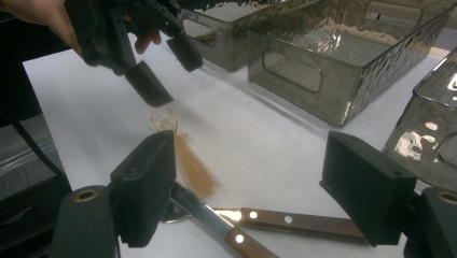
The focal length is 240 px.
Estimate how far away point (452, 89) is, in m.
0.301
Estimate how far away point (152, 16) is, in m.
0.227
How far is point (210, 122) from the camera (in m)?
0.282
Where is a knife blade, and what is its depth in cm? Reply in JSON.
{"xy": [243, 244], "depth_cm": 16.6}
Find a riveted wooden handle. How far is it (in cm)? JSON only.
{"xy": [198, 177], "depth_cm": 20.8}
